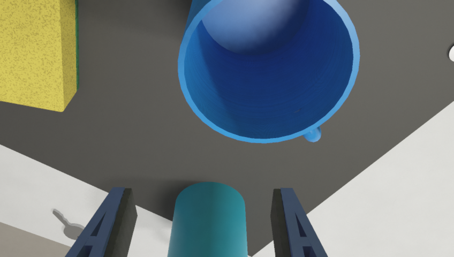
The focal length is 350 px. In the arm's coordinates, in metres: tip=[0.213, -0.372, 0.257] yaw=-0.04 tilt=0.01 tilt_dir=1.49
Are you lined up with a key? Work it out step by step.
Key: at (69, 227)
Spot straight below the gripper: (217, 9)
Error right in the image ≈ -0.178 m
Error up in the image ≈ -0.257 m
Image right, in the arm's axes = (cos(yaw), sin(yaw)) = (cos(-0.04), sin(-0.04)) = (0.999, -0.040)
Image up, in the arm's axes = (-sin(yaw), cos(yaw)) = (0.040, 0.999)
Move = error right * image right + error up * image up = -0.178 * (0.999, -0.040) + (-0.257) * (0.040, 0.999) = (-0.188, -0.250) m
Target = tip + move = (0.213, -0.372) + (-0.188, -0.250) = (0.025, -0.622) m
Length of the move = sqrt((-0.188)^2 + (-0.250)^2) = 0.313 m
Lined up (within 0.02 m)? 0.313 >= 0.02, so no
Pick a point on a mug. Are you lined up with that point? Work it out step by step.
Mug: at (267, 66)
Spot straight below the gripper: (217, 9)
Error right in the image ≈ 0.038 m
Error up in the image ≈ -0.035 m
Image right, in the arm's axes = (cos(yaw), sin(yaw)) = (cos(-0.04), sin(-0.04)) = (0.999, -0.040)
Image up, in the arm's axes = (-sin(yaw), cos(yaw)) = (0.040, 0.999)
Move = error right * image right + error up * image up = 0.038 * (0.999, -0.040) + (-0.035) * (0.040, 0.999) = (0.037, -0.036) m
Target = tip + move = (0.213, -0.372) + (0.037, -0.036) = (0.250, -0.408) m
Length of the move = sqrt(0.037^2 + (-0.036)^2) = 0.052 m
Lined up (within 0.02 m)? 0.052 >= 0.02, so no
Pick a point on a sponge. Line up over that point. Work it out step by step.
Sponge: at (39, 52)
Spot straight below the gripper: (217, 9)
Error right in the image ≈ -0.124 m
Error up in the image ≈ -0.019 m
Image right, in the arm's axes = (cos(yaw), sin(yaw)) = (cos(-0.04), sin(-0.04)) = (0.999, -0.040)
Image up, in the arm's axes = (-sin(yaw), cos(yaw)) = (0.040, 0.999)
Move = error right * image right + error up * image up = -0.124 * (0.999, -0.040) + (-0.019) * (0.040, 0.999) = (-0.125, -0.014) m
Target = tip + move = (0.213, -0.372) + (-0.125, -0.014) = (0.088, -0.386) m
Length of the move = sqrt((-0.125)^2 + (-0.014)^2) = 0.126 m
Lined up before the move (within 0.02 m)? 0.126 >= 0.02, so no
